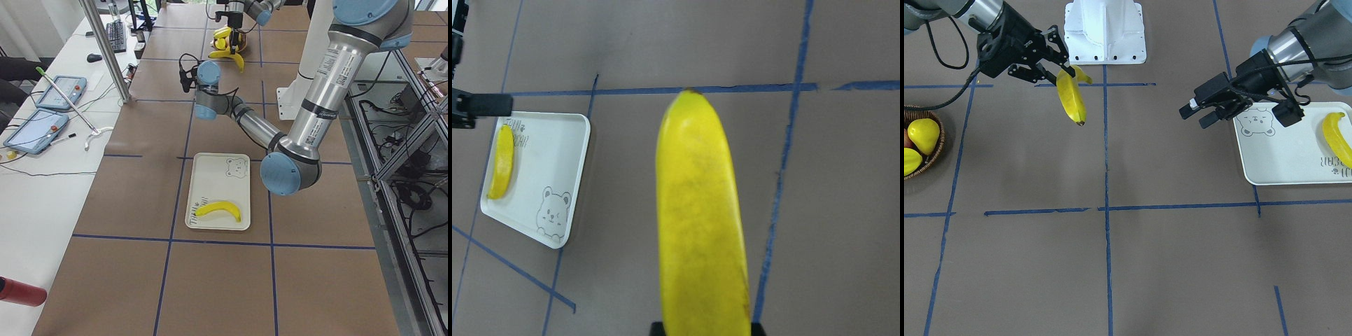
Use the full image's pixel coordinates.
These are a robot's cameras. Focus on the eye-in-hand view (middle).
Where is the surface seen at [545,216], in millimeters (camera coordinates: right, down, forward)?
(-276, 104, 676)

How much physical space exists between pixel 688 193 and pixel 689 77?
1.328 feet

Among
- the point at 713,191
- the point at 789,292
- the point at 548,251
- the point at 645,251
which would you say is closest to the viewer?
the point at 713,191

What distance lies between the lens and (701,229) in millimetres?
126

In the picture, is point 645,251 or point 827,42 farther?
point 645,251

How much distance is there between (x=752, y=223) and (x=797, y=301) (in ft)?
0.328

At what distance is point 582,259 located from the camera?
0.588m

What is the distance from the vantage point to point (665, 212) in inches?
5.12

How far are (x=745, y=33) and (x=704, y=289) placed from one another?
0.417 metres

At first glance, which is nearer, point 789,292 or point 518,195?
point 789,292

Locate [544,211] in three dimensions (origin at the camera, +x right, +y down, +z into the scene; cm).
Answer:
(-27.9, 9.3, 68.0)

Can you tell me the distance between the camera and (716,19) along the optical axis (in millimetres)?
490

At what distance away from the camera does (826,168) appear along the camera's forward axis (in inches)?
14.41

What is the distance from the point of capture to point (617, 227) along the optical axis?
0.548m

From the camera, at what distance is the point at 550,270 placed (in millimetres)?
639

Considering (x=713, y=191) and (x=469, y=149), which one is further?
(x=469, y=149)

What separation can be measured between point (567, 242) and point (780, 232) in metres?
0.412

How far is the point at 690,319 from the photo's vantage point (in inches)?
4.76

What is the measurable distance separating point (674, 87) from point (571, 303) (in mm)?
426

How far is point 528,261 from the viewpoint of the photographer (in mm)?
688

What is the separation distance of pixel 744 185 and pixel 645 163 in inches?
7.14

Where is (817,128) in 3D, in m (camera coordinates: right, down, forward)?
(0.164, -0.045, 0.378)

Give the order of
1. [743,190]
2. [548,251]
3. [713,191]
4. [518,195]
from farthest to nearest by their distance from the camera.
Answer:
[518,195] > [548,251] > [743,190] > [713,191]
